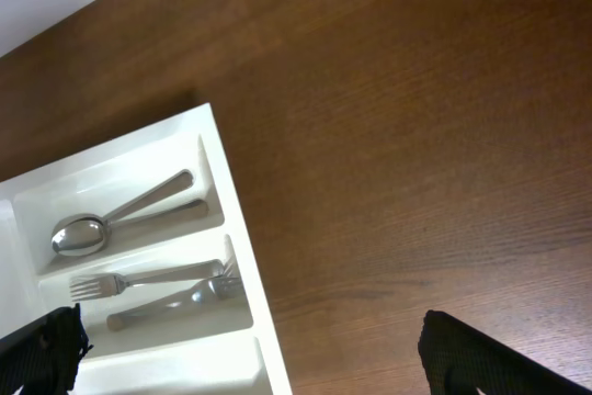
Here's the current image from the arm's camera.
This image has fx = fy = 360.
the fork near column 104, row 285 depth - 16.7 inches
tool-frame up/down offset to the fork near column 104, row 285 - down 8.0 inches
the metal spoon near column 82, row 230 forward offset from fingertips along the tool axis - 11.4 inches
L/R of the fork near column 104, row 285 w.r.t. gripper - left
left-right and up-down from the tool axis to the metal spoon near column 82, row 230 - left 7.8 inches; down 5.5 inches
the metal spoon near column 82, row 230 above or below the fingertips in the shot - above
